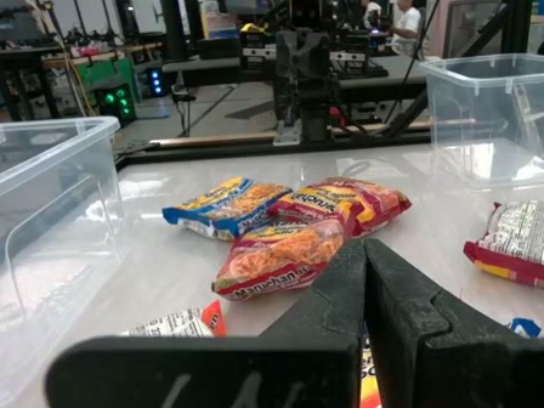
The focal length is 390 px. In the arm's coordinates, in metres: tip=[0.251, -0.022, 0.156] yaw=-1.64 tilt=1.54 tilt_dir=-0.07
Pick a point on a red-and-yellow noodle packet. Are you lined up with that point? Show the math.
Red-and-yellow noodle packet: pixel (324, 198)
Spot straight below the gripper: below the image
Error right in the image ≈ -0.026 m
Error up in the image ≈ 0.329 m
Image right, in the arm's axes = (cos(yaw), sin(yaw)) = (cos(-1.64), sin(-1.64)) = (-0.069, -0.998)
Image up, in the arm's axes = (-sin(yaw), cos(yaw)) = (0.998, -0.069)
Move = error right × image right + error up × image up = -0.026 × (-0.069, -0.998) + 0.329 × (0.998, -0.069) = (0.330, 0.003) m
Target = tip + move = (0.251, -0.022) + (0.330, 0.003) = (0.581, -0.019) m
Distance to move = √(0.330² + 0.003²) = 0.330 m
Lined up (within 0.02 m)? 0.330 ≥ 0.02, so no
